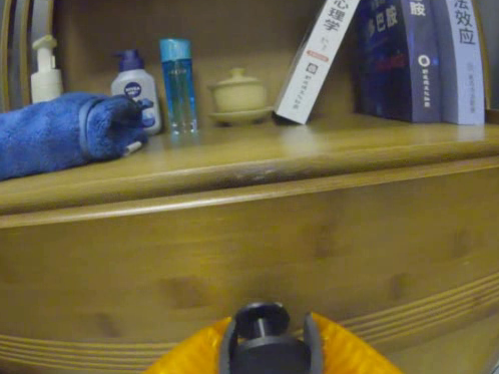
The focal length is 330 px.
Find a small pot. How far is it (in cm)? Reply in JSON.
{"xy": [239, 96], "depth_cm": 37.2}
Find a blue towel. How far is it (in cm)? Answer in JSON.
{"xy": [79, 128], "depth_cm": 19.0}
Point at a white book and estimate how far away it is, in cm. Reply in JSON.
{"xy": [298, 93], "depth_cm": 32.3}
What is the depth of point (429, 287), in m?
0.185
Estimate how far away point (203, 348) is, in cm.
11.6
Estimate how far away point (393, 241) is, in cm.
17.0
